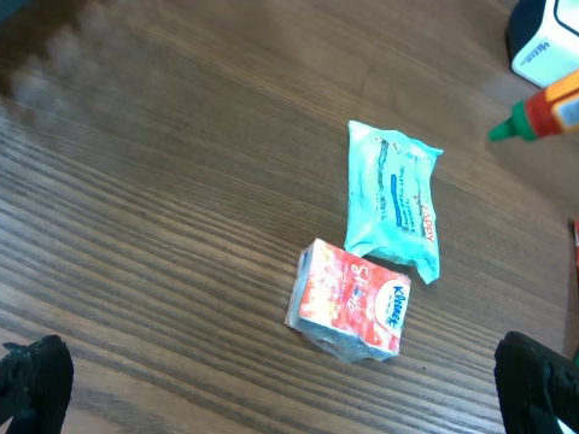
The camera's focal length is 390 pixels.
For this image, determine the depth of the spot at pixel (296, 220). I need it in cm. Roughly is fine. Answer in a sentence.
The camera sees the spot at pixel (296, 220) at a depth of 28 centimeters.
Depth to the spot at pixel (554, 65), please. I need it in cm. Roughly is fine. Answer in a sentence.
Relative to the camera, the spot at pixel (554, 65) sits at a depth of 48 centimeters.
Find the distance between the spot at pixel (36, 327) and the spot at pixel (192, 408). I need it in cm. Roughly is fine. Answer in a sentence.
In the real scene, the spot at pixel (36, 327) and the spot at pixel (192, 408) are separated by 9 centimeters, point to point.
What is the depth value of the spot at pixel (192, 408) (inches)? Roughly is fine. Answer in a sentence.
The distance between the lens and the spot at pixel (192, 408) is 8 inches.
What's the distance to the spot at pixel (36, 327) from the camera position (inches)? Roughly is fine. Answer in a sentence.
The distance from the camera to the spot at pixel (36, 327) is 8 inches.
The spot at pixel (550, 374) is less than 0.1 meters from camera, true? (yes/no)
yes
